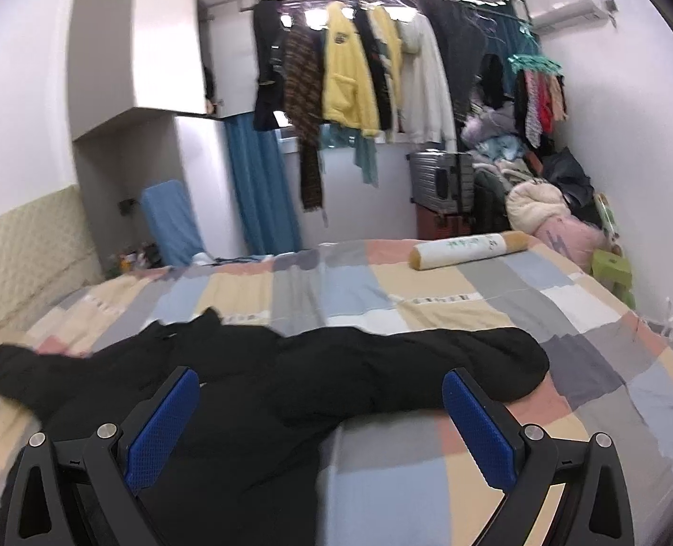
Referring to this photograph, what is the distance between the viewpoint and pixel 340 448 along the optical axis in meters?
0.33

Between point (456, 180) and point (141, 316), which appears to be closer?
point (141, 316)

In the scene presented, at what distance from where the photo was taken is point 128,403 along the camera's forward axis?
14.99 inches

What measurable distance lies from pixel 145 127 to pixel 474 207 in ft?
6.68

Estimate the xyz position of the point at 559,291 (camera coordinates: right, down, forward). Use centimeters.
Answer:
(57.5, 4.1, 58.6)

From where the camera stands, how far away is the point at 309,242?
239.2 centimetres

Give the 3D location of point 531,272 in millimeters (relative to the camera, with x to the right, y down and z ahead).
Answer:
(555, -8, 691)

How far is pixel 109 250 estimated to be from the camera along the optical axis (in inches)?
46.35

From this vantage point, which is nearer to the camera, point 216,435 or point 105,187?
point 216,435

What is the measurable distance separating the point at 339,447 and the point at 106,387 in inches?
18.62

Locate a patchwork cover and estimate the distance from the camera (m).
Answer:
(415, 291), 0.682 m

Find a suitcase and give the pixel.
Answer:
(444,178)

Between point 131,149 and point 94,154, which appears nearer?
point 94,154

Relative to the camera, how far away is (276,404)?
1.207 feet

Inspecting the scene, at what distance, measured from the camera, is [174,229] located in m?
1.18

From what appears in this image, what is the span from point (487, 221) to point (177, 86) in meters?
1.99

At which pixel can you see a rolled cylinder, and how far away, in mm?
[467,249], 780 mm

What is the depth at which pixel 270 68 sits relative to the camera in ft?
3.81

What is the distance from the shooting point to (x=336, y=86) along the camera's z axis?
1.05 m

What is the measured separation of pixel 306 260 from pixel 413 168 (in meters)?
1.53
